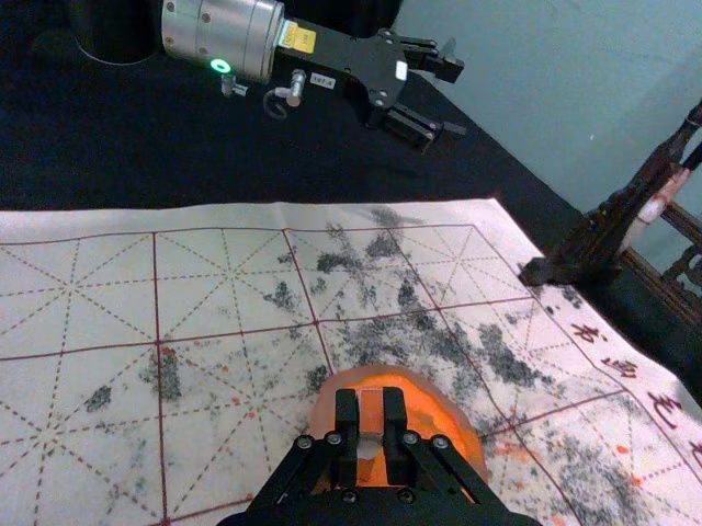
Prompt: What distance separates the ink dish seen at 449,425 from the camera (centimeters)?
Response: 23.8

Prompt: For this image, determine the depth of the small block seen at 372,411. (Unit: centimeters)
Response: 15.1

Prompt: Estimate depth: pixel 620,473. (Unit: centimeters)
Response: 24.8

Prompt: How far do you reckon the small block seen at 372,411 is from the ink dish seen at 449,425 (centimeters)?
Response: 10.6

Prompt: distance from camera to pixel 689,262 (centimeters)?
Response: 30.1

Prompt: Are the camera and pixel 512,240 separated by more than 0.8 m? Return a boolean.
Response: False

